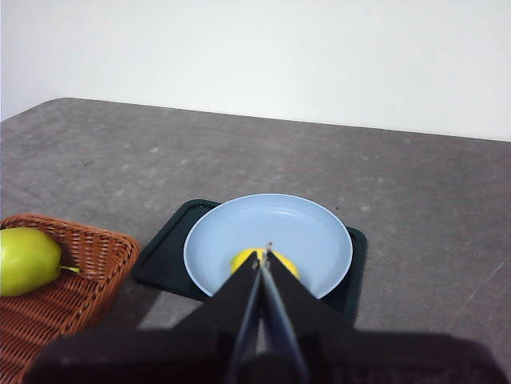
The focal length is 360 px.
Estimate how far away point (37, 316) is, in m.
0.38
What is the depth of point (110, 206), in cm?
55.4
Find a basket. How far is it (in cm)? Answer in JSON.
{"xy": [69, 304], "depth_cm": 39.2}
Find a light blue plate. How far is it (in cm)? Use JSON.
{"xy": [304, 231], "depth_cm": 47.2}
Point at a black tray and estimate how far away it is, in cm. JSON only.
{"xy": [158, 268], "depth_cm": 44.0}
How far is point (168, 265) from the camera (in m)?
0.45
